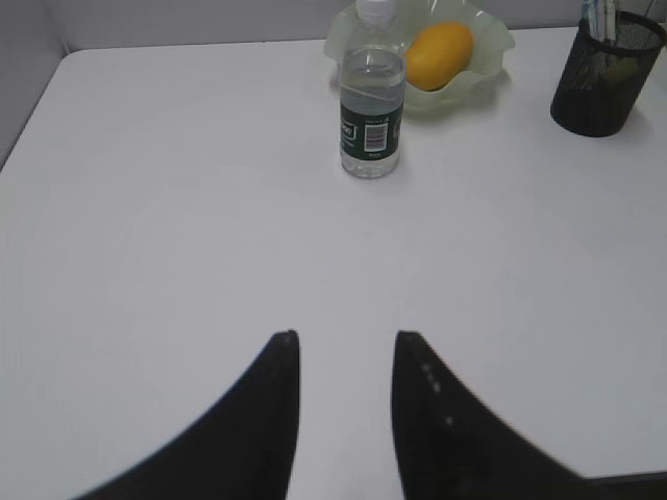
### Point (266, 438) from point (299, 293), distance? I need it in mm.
approx. 334 mm

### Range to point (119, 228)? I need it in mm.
approx. 459 mm

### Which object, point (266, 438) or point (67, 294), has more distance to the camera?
point (67, 294)

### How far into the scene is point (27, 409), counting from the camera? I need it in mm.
approx. 345 mm

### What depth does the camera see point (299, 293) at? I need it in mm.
approx. 411 mm

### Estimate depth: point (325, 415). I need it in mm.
approx. 343 mm

